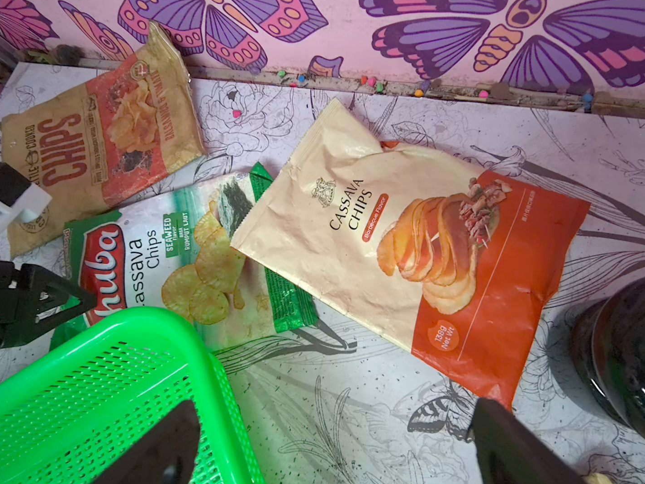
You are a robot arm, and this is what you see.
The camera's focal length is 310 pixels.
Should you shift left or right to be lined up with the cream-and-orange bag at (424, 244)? right
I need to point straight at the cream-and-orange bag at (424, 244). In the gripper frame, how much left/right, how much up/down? right by 0.083 m, then down by 0.044 m
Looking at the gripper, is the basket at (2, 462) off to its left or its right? left
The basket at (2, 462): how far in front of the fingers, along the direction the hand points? 0.108 m
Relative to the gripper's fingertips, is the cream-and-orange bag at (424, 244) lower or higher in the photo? higher
